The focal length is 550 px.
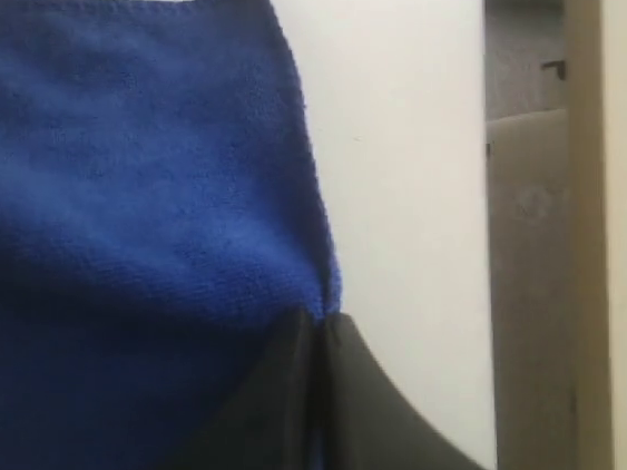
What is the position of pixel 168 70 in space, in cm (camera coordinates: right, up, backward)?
(-4.5, 5.2, -17.1)

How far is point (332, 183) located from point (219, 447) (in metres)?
0.144

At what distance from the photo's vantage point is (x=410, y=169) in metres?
0.215

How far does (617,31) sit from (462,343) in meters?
0.153

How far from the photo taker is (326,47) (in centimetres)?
20.2

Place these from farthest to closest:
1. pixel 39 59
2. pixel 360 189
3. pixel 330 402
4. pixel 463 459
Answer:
pixel 360 189 > pixel 39 59 > pixel 330 402 > pixel 463 459

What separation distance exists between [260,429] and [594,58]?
23.5 centimetres

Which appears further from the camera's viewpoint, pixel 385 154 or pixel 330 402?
pixel 385 154

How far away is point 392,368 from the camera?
21.6 centimetres

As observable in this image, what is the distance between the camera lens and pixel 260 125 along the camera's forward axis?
0.570 feet

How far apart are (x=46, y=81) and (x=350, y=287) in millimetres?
123

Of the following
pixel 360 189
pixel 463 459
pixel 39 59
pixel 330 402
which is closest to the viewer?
pixel 463 459

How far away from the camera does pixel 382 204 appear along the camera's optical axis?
0.212 m

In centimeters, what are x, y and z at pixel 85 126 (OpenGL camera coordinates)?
(-6.7, 3.2, -16.0)

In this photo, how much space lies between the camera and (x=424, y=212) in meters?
0.218

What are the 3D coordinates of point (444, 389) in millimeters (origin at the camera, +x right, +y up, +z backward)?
(52, -61, -223)

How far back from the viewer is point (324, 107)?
202 mm

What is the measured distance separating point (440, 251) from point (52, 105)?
0.147 metres

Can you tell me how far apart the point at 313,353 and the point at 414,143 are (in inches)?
5.21

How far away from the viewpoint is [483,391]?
229mm

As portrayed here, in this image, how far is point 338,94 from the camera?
0.669 ft

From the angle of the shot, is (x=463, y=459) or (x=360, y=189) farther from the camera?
(x=360, y=189)

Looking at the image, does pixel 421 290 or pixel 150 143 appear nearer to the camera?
pixel 150 143
